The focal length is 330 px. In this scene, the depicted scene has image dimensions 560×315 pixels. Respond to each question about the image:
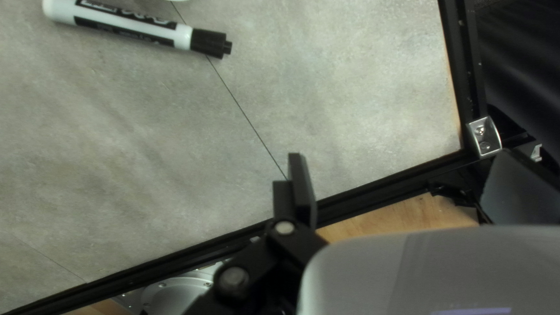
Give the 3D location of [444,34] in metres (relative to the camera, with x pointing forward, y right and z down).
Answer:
(0.245, 0.122, -0.091)

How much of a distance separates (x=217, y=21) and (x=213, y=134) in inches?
3.57

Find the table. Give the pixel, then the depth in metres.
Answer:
[354, 82], 0.258 metres

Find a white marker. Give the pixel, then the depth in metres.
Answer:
(127, 27), 0.208 metres

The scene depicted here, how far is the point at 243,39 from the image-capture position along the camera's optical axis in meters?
0.23

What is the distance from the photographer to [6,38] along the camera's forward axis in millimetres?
220

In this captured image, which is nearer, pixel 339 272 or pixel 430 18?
pixel 339 272

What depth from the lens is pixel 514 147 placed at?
0.29 metres

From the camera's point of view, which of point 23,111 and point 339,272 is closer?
point 339,272

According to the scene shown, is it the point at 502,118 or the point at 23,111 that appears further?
the point at 502,118

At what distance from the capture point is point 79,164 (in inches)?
11.26

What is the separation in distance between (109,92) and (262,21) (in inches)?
4.96

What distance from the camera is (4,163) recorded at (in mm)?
279

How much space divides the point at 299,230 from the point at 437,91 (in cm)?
21.6

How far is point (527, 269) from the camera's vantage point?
72 millimetres

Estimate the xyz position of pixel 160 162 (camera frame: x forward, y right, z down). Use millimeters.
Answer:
(290, -105, 4)

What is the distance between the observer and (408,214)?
0.35 metres

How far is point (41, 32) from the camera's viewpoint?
219mm

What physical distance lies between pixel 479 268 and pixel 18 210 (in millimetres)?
380
